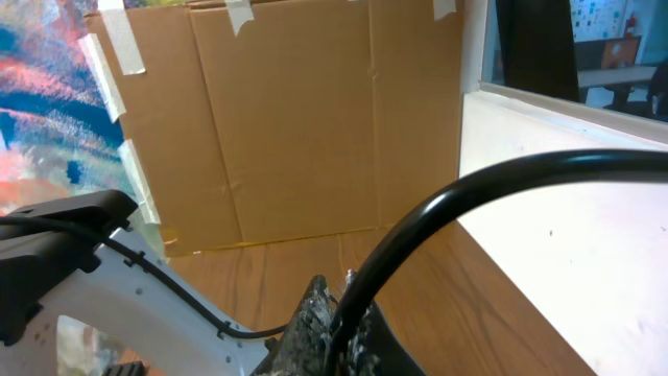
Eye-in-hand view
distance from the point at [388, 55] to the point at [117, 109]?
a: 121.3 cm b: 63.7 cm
b
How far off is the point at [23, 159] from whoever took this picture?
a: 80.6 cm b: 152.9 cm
a
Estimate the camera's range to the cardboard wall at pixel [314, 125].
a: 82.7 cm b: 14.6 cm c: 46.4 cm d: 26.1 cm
a
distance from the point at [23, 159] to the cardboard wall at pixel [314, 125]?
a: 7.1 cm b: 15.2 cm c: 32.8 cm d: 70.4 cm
d
